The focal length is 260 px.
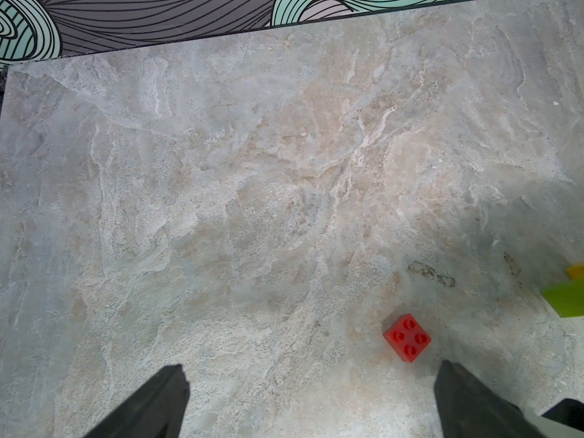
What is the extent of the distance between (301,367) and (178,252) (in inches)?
7.17

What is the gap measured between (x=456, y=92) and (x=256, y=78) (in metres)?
0.316

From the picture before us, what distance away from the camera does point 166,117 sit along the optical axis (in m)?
0.389

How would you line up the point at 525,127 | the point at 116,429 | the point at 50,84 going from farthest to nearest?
the point at 50,84, the point at 525,127, the point at 116,429

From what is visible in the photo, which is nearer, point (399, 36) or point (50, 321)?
point (50, 321)

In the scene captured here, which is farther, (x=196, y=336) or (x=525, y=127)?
(x=525, y=127)

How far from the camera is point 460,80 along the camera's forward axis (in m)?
0.414

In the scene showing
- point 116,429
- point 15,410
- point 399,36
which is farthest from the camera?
point 399,36

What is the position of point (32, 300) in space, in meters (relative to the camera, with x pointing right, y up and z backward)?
(-0.274, -0.081, -0.297)

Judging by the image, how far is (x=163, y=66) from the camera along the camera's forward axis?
428 millimetres

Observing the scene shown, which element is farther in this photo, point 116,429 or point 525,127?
point 525,127

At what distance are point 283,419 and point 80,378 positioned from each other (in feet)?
0.662

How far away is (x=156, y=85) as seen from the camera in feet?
1.355

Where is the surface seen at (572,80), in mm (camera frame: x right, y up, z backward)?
(472, 218, -416)

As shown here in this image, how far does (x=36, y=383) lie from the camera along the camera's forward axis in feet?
0.880

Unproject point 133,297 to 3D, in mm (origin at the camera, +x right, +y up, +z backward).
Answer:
(-169, -80, -296)

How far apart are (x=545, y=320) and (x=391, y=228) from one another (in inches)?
7.53

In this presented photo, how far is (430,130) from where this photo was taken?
0.376 meters

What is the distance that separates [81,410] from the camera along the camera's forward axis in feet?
0.848

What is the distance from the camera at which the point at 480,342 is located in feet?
0.870

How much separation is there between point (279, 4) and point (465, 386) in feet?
1.840

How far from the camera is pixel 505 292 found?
0.934 feet

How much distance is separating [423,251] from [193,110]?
1.183 ft
